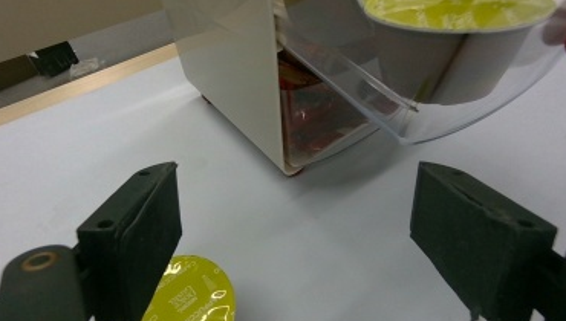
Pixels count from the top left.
What's the straight distance from the spot at <519, 60> over to the spot at <176, 272>?
[A] 15 cm [B] 32 cm
Answer: [A]
Depth-wise, the yellow-lidded capsule at <178, 301> or the spot at <519, 60>: which comes first?
[A] the yellow-lidded capsule at <178, 301> [B] the spot at <519, 60>
Answer: [B]
Depth of the spot at <46, 40> from the viewer?
[A] 276 cm [B] 191 cm [C] 132 cm
Answer: [C]
